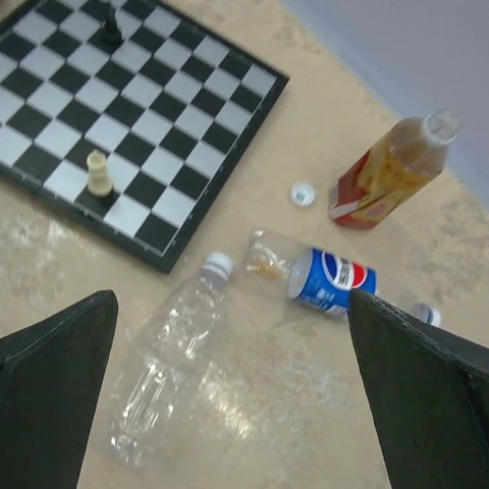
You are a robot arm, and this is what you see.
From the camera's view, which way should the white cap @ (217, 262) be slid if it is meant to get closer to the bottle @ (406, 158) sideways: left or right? right
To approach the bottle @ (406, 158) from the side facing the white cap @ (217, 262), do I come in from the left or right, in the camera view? left
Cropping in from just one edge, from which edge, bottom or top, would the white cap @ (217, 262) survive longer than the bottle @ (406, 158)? top
